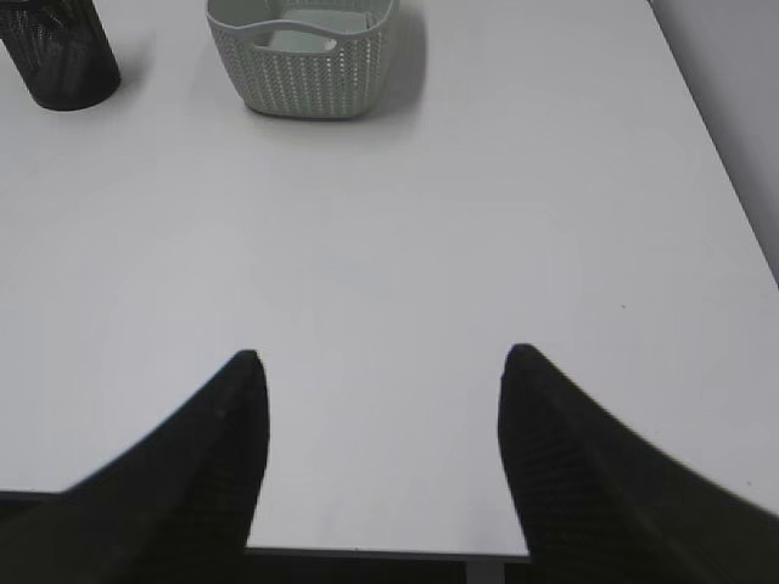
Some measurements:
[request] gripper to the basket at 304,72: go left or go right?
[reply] Left
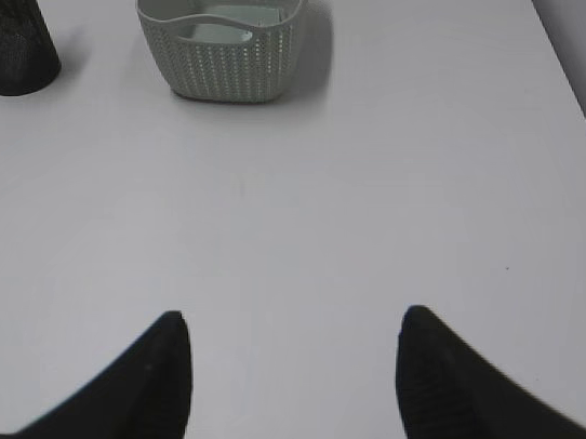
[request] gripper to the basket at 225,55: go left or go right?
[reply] Left
